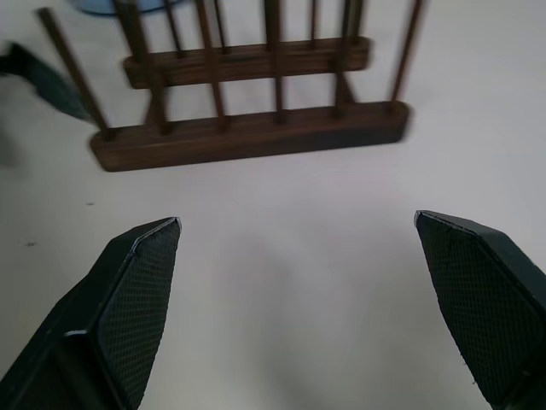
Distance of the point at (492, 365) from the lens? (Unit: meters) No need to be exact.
0.07 m

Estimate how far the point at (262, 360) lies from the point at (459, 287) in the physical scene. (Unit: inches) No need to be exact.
4 in

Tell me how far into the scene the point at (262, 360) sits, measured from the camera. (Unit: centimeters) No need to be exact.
14 cm

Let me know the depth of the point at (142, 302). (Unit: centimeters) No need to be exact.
7 cm

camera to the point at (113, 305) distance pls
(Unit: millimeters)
61 mm

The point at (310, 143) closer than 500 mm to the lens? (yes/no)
yes

